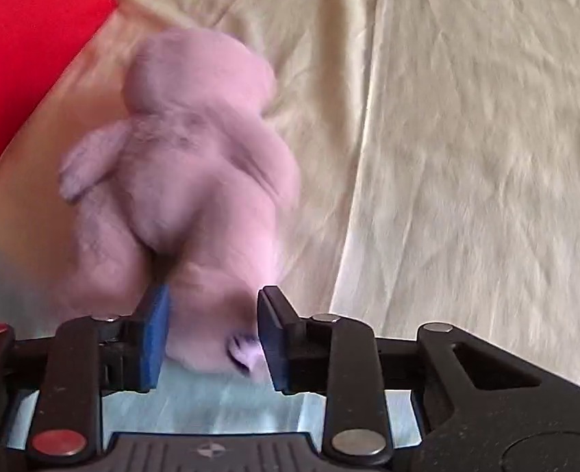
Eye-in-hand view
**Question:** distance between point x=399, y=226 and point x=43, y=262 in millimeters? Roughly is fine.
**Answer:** 165 mm.

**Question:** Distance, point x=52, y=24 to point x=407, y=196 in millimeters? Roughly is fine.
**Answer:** 247 mm.

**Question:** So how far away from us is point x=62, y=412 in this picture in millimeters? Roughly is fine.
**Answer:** 63 mm.

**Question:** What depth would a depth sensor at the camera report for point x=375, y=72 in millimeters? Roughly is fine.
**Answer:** 257 mm.

